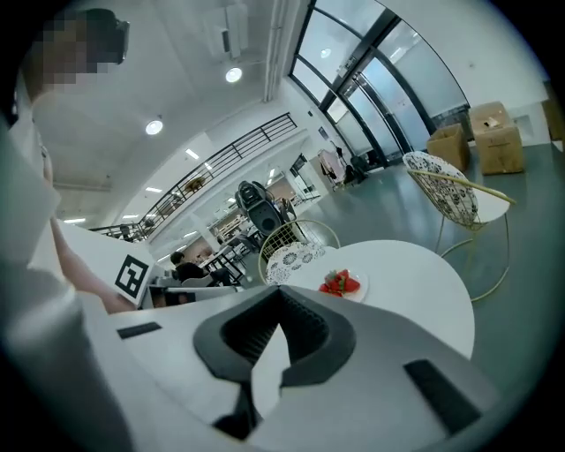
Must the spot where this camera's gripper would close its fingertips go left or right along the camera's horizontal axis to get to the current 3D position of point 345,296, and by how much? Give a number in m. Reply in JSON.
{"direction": "right", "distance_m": 0.152}

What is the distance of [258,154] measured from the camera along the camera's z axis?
4.423 m

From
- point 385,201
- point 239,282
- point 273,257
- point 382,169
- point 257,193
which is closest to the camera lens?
point 273,257

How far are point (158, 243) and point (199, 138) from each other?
14.688 ft

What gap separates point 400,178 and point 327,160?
7.978 feet

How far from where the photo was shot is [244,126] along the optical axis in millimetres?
4418

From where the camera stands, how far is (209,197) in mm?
4356

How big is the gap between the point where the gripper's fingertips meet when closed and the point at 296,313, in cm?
3.2

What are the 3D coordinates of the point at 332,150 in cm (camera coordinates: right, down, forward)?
(173.7, -247.3, 412.5)

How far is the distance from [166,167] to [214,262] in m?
4.470

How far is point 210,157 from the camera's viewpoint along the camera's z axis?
14.233 ft

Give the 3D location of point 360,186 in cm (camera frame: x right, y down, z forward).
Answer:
(221.4, -100.1, 338.3)

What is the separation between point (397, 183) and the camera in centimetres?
215.2

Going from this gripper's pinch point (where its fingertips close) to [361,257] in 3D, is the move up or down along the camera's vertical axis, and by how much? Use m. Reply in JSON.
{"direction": "down", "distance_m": 0.048}

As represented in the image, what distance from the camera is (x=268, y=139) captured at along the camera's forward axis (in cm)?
451.3

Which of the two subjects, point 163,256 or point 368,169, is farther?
point 163,256

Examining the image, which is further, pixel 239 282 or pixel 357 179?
pixel 357 179

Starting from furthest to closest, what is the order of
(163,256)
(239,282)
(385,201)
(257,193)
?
(163,256)
(239,282)
(385,201)
(257,193)

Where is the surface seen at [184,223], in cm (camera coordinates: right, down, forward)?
(-369.8, 5.9, 439.7)

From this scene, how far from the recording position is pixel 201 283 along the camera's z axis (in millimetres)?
1693

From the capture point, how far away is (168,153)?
368.2cm

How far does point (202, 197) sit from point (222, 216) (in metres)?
1.002

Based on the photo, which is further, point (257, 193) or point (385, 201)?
point (385, 201)

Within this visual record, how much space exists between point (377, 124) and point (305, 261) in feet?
12.837

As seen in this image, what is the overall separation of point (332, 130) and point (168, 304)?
202.50 inches

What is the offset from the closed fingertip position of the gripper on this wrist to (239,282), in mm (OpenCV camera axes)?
(-876, 1218, 2479)

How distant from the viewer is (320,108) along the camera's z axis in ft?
11.661
